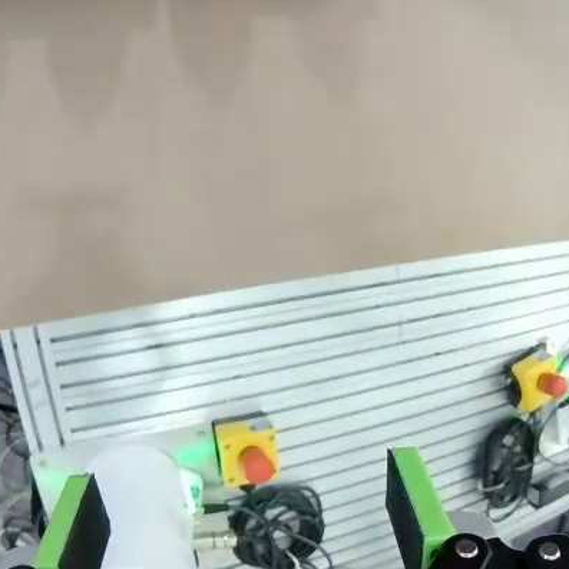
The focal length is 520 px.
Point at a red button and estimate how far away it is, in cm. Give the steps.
Pixel: (255, 462)
Endpoints: (242, 450), (268, 481)
Size in pixels = sqrt((268 - 242)**2 + (481 - 450)**2) = 40 px
Physical size ~ 4.9 cm
Depth = focal length * physical size / size in pixels = 520 * 4.9 / 40 = 63.7 cm
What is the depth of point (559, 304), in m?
0.80
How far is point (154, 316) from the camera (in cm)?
63.7
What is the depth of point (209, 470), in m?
0.69
